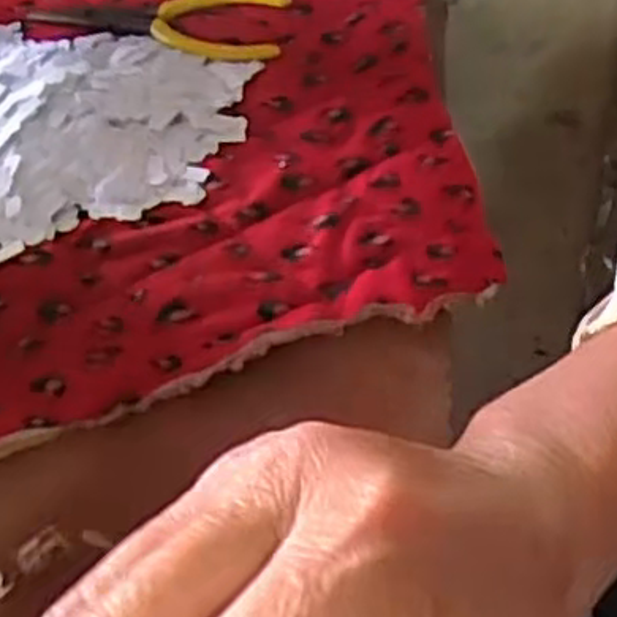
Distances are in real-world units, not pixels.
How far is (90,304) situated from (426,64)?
0.190 meters

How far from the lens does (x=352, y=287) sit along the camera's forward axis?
39.5 cm

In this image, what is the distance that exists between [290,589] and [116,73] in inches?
13.00

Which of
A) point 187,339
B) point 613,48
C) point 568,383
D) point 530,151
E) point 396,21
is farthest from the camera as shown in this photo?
point 530,151

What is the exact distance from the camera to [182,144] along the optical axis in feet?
1.473

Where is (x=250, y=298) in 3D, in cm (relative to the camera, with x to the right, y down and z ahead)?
(-2.1, -0.4, 39.6)

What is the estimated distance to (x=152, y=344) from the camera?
1.275ft

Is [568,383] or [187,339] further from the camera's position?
[187,339]

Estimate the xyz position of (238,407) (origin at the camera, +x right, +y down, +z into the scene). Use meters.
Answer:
(-0.024, 0.034, 0.376)

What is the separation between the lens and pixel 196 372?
0.381 meters

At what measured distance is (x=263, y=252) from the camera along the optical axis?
0.412 metres

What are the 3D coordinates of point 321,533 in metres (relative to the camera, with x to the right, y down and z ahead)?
(0.003, 0.041, 0.193)

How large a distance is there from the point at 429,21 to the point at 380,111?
2.70 inches

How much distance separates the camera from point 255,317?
0.391 meters

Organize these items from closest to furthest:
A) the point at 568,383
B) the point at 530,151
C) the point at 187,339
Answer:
the point at 568,383 → the point at 187,339 → the point at 530,151

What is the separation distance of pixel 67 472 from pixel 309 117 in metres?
0.184

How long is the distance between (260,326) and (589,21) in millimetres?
271

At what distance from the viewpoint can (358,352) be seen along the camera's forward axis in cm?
38.6

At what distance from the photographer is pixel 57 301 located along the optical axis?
1.333 feet

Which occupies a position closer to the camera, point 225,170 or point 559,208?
point 225,170

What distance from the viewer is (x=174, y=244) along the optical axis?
1.378ft

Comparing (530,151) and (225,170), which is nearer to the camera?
(225,170)

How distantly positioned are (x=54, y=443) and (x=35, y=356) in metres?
0.035
